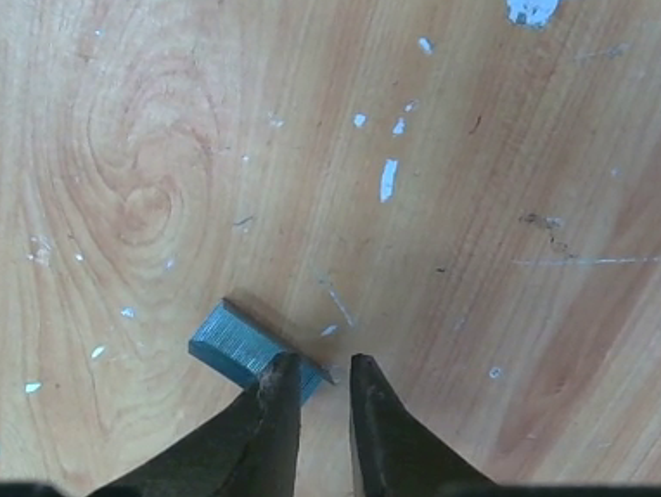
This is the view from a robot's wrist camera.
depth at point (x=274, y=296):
14.9 centimeters.
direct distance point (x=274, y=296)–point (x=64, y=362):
5.4 centimeters.
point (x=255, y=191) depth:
13.8 centimeters.
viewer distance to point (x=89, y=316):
15.4 centimeters.
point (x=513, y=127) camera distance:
12.9 centimeters.
